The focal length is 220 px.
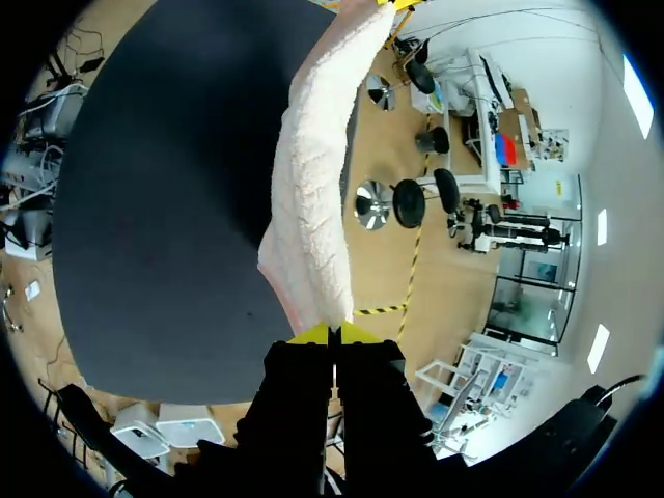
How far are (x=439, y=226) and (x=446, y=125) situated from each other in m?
1.021

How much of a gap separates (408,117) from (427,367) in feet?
8.965

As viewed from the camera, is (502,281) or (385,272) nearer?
(385,272)

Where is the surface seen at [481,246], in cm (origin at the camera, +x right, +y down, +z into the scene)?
(171.8, -0.5, 219.1)

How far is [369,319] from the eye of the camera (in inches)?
63.21

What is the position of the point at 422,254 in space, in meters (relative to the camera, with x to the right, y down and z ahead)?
(0.781, 0.072, 1.892)

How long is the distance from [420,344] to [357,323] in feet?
3.549

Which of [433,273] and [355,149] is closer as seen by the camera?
[355,149]

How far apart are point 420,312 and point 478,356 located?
73.21 inches

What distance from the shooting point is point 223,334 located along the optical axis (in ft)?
1.246

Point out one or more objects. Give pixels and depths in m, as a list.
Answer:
- towel (311,176): 0.116 m

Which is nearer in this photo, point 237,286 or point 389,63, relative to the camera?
point 237,286

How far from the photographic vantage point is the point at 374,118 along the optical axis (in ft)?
4.595

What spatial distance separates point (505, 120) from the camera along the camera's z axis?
1608mm

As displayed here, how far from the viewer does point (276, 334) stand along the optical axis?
44.7 cm

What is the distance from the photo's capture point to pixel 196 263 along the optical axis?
34.1cm

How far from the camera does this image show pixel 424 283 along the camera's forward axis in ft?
6.463

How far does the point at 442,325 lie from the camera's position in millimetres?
2329
